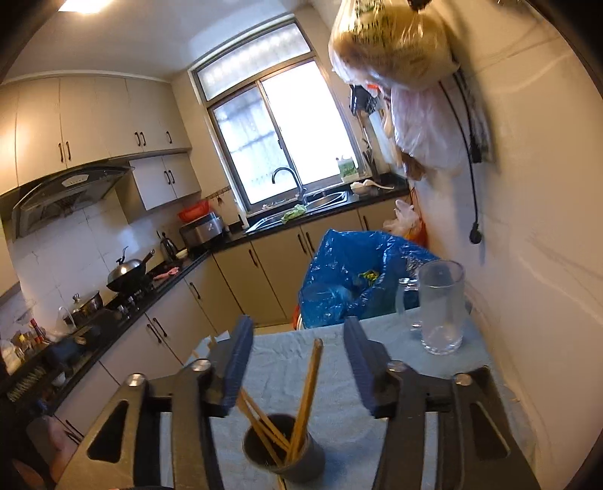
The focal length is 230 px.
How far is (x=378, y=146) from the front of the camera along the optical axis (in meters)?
1.453

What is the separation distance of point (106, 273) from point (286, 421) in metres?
1.666

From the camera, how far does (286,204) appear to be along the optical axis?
6.257 ft

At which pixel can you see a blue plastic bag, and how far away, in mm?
[358, 279], 753 mm

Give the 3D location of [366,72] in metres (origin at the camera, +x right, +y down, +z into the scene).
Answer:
(0.135, -0.367, 0.325)

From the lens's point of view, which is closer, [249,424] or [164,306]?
[249,424]

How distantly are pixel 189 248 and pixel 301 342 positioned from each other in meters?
1.476

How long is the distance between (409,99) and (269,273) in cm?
138.5

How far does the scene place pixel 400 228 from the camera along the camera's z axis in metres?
1.045

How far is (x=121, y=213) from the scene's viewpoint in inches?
56.01

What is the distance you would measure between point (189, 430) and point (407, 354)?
40.6 centimetres

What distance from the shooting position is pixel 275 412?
34.4cm

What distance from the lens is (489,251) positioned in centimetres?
41.0

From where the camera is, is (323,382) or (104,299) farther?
(104,299)

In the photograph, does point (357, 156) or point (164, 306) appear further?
point (357, 156)

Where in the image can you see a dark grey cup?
[283,452]

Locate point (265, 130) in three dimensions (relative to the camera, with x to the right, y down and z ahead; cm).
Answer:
(-27.9, -115.6, 181.9)

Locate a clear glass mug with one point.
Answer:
(439,309)

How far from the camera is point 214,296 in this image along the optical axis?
1580mm

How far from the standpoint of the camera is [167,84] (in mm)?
1526
